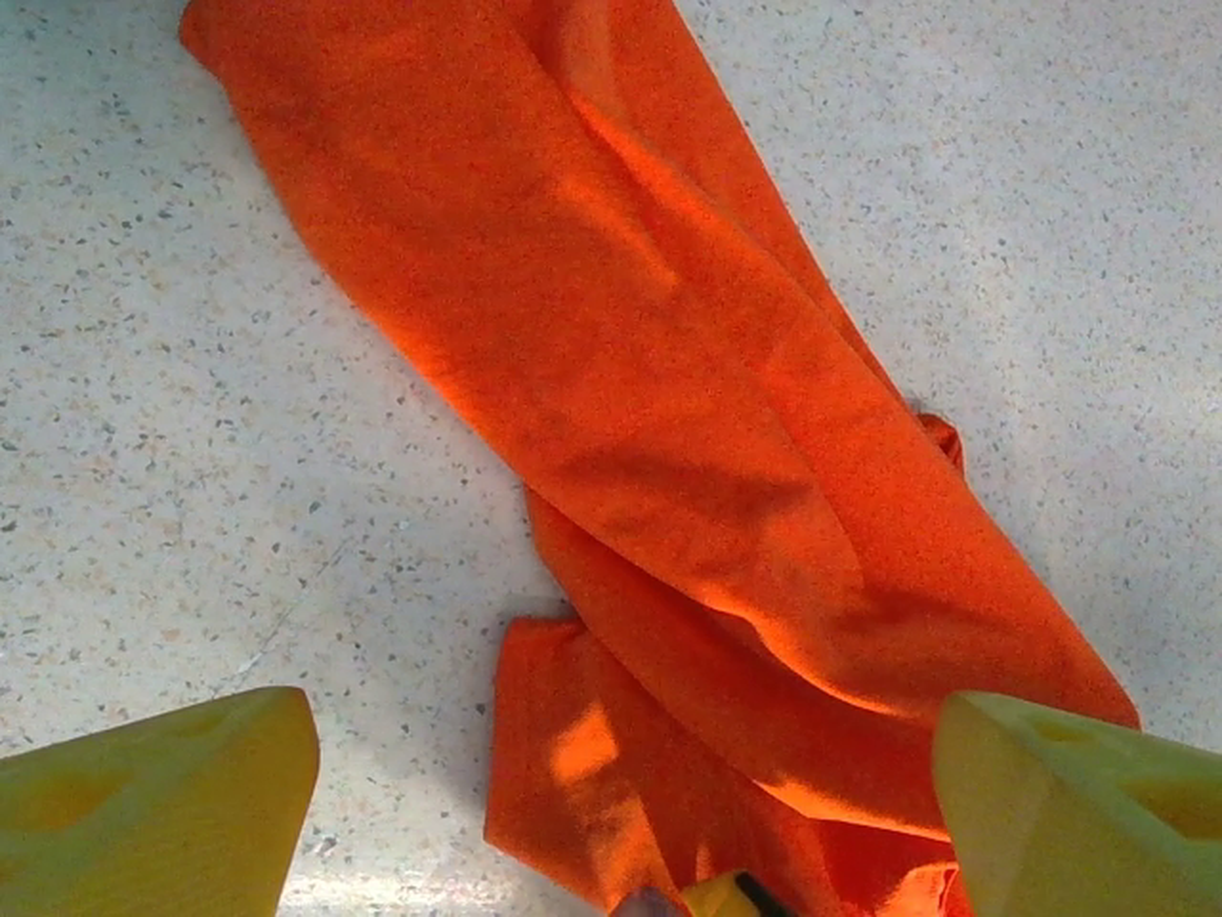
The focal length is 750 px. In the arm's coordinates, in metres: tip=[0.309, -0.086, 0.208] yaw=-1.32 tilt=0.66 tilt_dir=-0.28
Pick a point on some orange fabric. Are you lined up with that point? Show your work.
Orange fabric: at (527, 180)
Going straight down, the gripper lands at: (434, 592)
Offset right in the image ≈ 0.027 m
Offset up in the image ≈ 0.149 m
Image right, in the arm's axes = (cos(yaw), sin(yaw)) = (cos(-1.32), sin(-1.32)) = (0.248, -0.969)
Image up, in the arm's axes = (-sin(yaw), cos(yaw)) = (0.969, 0.248)
Move = offset right * image right + offset up * image up = 0.027 * (0.248, -0.969) + 0.149 * (0.969, 0.248) = (0.151, 0.011) m
New position = tip + move = (0.309, -0.086) + (0.151, 0.011) = (0.460, -0.075) m
Length of the move = sqrt(0.151^2 + 0.011^2) = 0.151 m
Lined up (within 0.02 m)? 0.151 >= 0.02, so no
